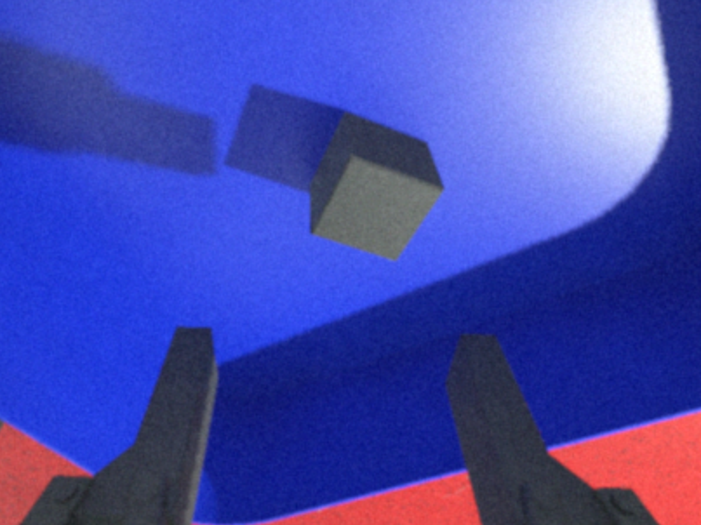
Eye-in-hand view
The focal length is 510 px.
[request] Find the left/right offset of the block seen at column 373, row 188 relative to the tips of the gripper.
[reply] Right by 13mm.
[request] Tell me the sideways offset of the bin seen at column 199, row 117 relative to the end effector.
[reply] Left by 45mm.
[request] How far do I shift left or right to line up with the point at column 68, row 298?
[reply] Left by 113mm.
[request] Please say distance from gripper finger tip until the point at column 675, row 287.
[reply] Approximately 159mm.
